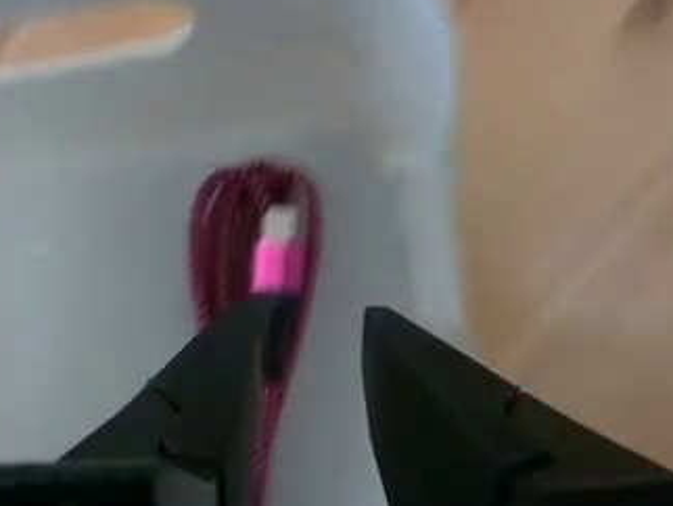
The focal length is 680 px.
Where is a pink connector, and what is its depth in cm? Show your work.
Position in the image: (279, 251)
Opposite edges: (277, 205), (277, 293)
Span in pixels = 293 − 205 = 88 px
Real span ≈ 2.0 cm
Depth = focal length × real span / span in pixels = 680 × 2.0 / 88 = 15.5 cm
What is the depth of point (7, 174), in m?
0.177
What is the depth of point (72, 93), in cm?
17.1
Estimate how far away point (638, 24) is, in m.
0.154
